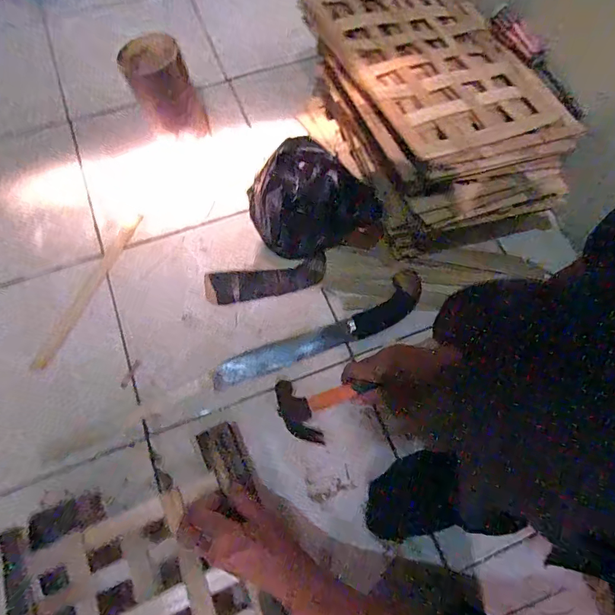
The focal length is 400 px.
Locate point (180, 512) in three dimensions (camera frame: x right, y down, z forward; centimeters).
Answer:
(-14.3, 23.3, 44.8)

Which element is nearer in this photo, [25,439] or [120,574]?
[120,574]

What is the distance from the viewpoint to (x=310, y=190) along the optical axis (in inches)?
24.10

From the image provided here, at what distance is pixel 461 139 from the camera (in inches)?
20.25

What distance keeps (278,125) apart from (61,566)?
70.1cm

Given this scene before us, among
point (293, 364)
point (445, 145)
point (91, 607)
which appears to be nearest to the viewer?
point (91, 607)

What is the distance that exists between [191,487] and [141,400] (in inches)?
5.87

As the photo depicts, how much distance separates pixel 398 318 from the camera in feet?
1.945

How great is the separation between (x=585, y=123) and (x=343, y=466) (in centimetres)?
56.7

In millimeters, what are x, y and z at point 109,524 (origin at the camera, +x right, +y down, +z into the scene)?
(-219, 242, 441)

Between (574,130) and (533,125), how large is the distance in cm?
6.0

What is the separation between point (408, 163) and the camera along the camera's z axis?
51.2cm

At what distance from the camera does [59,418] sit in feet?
1.753

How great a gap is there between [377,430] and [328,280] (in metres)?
0.233

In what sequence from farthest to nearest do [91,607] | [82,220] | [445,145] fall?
1. [82,220]
2. [445,145]
3. [91,607]

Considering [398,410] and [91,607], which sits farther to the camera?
[398,410]

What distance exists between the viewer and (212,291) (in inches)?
23.08

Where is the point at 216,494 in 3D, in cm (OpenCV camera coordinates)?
(-10.1, 21.0, 44.2)

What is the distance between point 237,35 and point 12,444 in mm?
817

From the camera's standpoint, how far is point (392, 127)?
514 mm

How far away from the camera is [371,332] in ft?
1.924

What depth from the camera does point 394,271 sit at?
24.14 inches

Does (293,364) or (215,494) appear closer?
(215,494)
